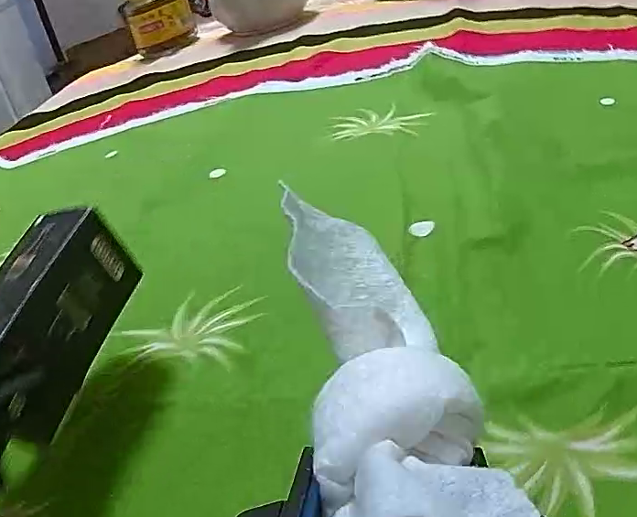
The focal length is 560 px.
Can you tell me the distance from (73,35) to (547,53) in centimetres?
417.6

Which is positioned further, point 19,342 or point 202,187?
point 202,187

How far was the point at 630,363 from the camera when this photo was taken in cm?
16.9

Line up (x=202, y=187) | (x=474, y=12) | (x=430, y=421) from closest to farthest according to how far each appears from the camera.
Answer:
(x=430, y=421) → (x=202, y=187) → (x=474, y=12)

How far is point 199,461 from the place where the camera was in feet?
0.607

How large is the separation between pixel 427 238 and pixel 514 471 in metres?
0.125

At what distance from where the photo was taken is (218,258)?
28.3 cm

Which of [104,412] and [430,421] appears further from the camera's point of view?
[104,412]

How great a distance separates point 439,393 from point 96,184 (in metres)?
0.377

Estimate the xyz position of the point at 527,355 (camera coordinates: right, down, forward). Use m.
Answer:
(0.072, 0.033, 0.184)

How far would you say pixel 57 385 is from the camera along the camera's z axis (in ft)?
0.592

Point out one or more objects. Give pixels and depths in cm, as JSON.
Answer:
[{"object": "knotted white paper towel", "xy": [395, 429], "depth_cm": 9.5}]

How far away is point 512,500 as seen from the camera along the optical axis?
7.8 centimetres

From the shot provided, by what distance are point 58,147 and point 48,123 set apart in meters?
0.126

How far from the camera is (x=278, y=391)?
203mm

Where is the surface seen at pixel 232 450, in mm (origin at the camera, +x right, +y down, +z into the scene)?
(-31, 65, 186)

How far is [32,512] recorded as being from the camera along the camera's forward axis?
0.601 feet

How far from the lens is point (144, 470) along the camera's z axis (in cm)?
18.8
